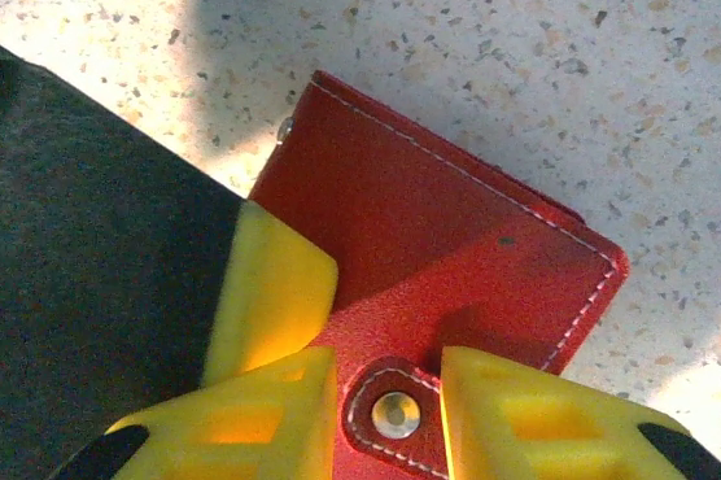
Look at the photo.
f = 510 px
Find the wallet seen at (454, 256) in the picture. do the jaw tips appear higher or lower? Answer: The jaw tips are lower in the picture.
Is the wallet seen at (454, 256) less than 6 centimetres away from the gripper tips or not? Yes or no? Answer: Yes
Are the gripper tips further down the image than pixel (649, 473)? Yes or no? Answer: No.
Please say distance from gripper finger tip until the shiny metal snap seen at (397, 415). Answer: The gap is 0.6 inches.
